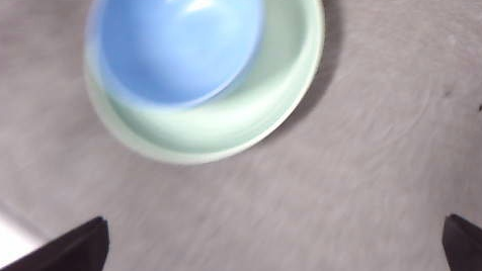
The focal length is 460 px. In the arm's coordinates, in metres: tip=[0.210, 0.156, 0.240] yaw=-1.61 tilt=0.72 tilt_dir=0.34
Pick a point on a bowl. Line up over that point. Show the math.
Bowl: at (176, 18)
Where the gripper would land: (368, 247)
Gap right in the picture ≈ -0.146 m
Gap up in the picture ≈ 0.183 m
Picture right, in the arm's axes = (cos(yaw), sin(yaw)) = (cos(-1.61), sin(-1.61)) = (-0.039, -0.999)
Picture up, in the arm's axes = (-sin(yaw), cos(yaw)) = (0.999, -0.039)
Move = gap right · picture right + gap up · picture up = -0.146 · (-0.039, -0.999) + 0.183 · (0.999, -0.039) = (0.189, 0.139) m
Goal = tip + move = (0.210, 0.156) + (0.189, 0.139) = (0.399, 0.295) m
Length of the move = √(0.189² + 0.139²) = 0.235 m
Lined up already (within 0.02 m)? 0.235 ≥ 0.02, so no
